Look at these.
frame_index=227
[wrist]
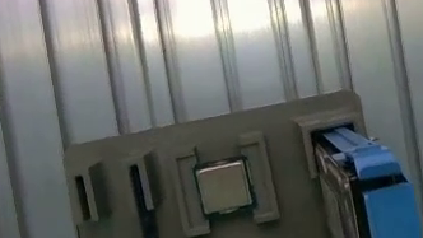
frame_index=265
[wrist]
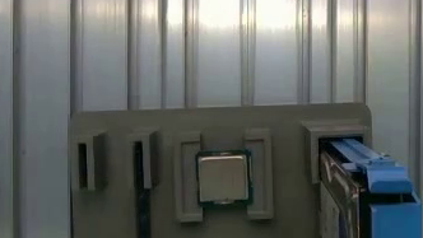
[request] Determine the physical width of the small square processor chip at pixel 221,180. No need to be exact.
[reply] 4 centimetres
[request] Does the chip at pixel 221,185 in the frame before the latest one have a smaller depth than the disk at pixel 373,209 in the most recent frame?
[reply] No
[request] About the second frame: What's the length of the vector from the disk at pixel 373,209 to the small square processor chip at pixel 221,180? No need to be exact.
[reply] 16 centimetres
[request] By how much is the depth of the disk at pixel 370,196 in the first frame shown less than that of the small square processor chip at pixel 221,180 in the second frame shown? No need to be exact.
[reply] 14 centimetres
